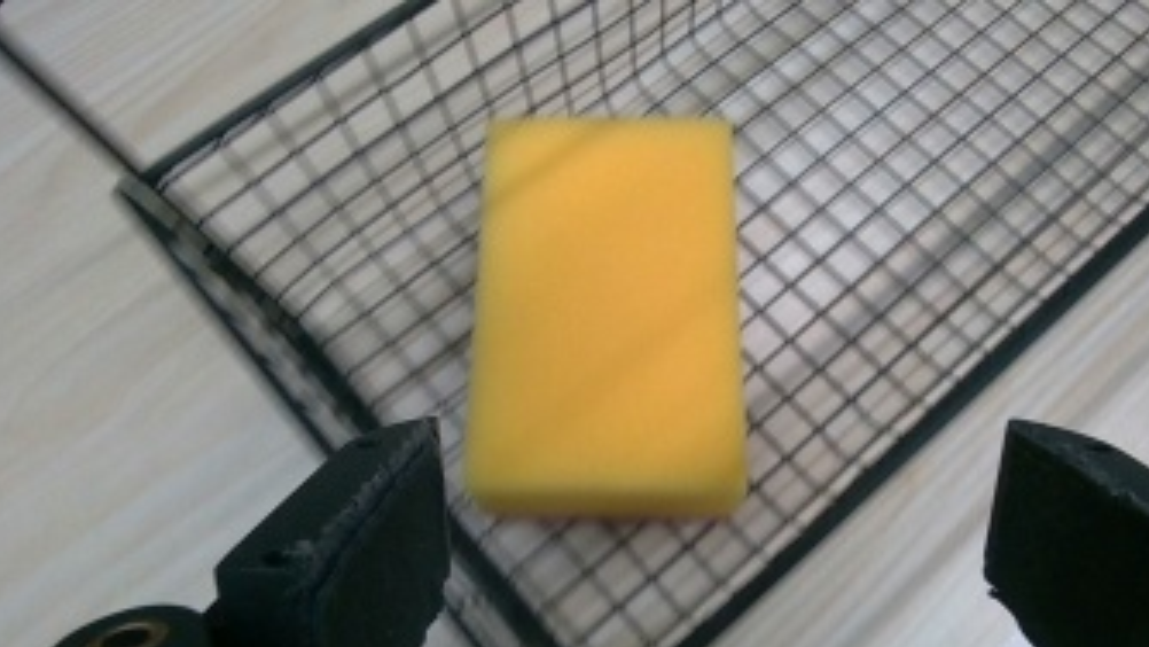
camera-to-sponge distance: 19 cm
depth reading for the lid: lid not found
